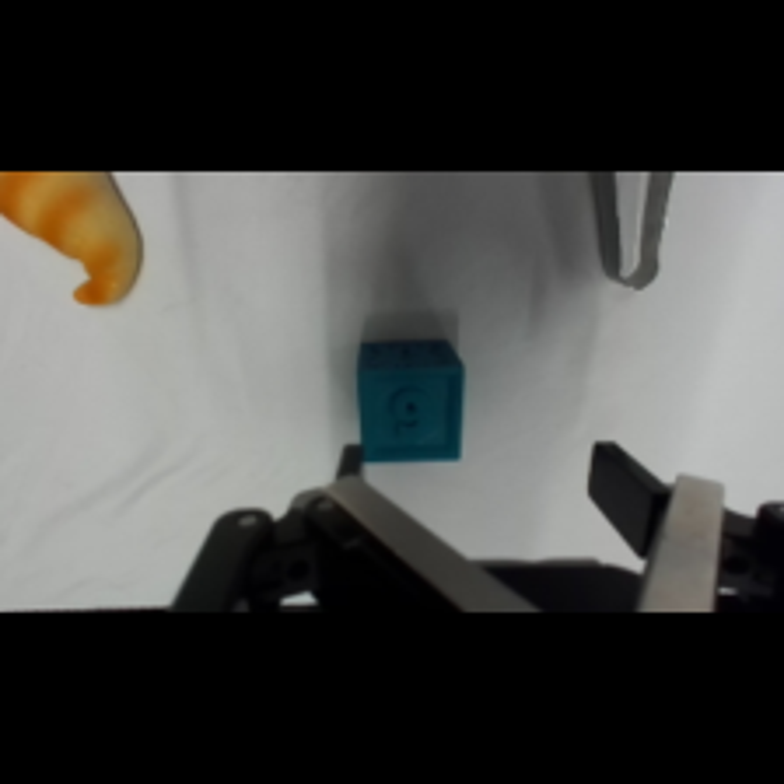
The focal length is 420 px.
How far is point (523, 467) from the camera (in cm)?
30.1
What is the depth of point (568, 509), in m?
0.32
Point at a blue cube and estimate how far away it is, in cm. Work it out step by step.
Location: (411, 400)
Edges: (358, 397), (460, 397)
Span in the image = 460 − 358 = 102 px
True span ≈ 5.4 cm
Distance = focal length × true span / span in the image = 420 × 5.4 / 102 = 22.2 cm
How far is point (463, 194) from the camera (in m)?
0.23
